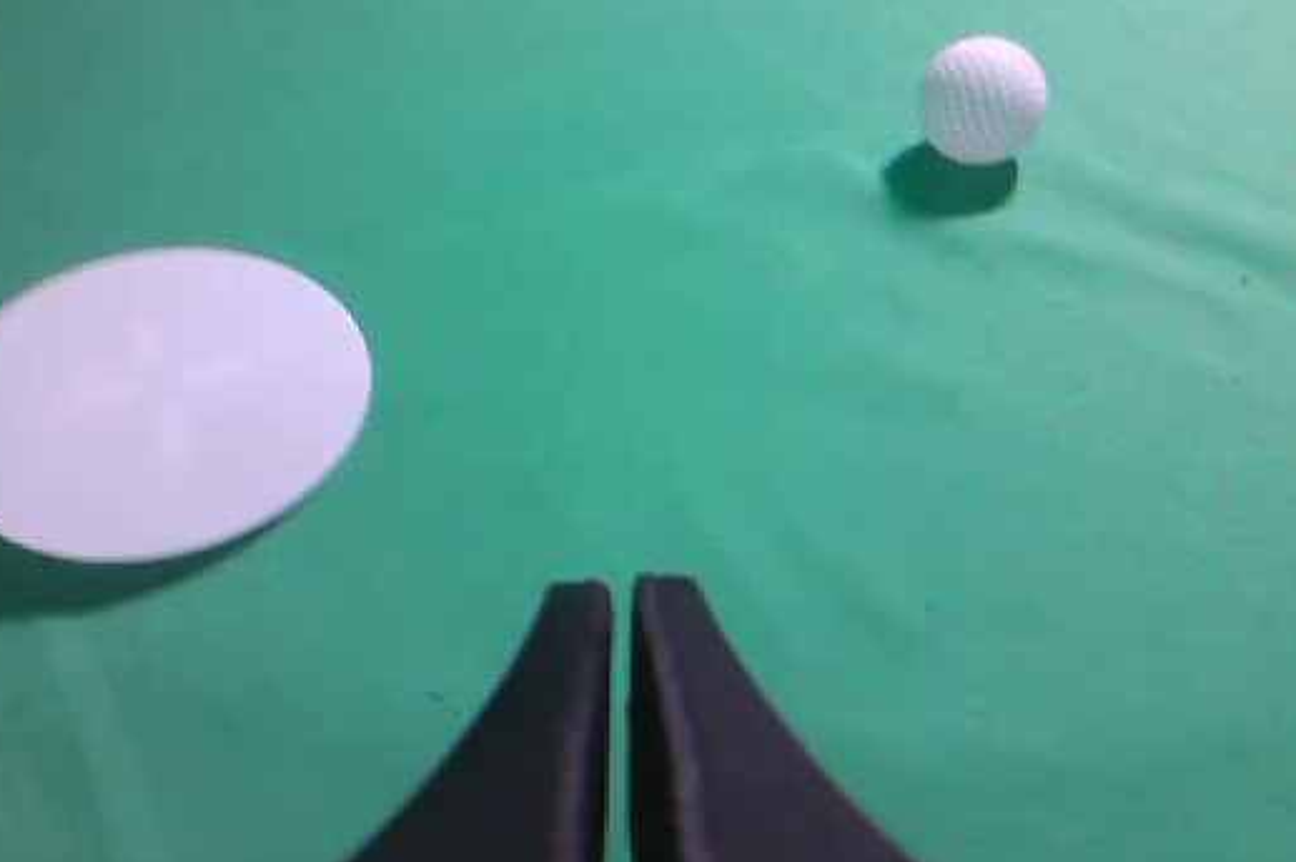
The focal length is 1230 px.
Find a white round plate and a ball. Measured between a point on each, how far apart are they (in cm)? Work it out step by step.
White round plate: at (161, 397), depth: about 35.8 cm
Ball: at (986, 96), depth: about 38.5 cm
Gap across the image: about 26.4 cm
Depth gap = 38.5 - 35.8 = 2.7 cm
Straight-line distance = sqrt(gap across the image^2 + depth gap^2) = sqrt(26.4^2 + 2.7^2) = 26.5 cm
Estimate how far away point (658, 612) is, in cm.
10.8
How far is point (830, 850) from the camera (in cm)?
7.4
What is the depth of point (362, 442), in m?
0.349
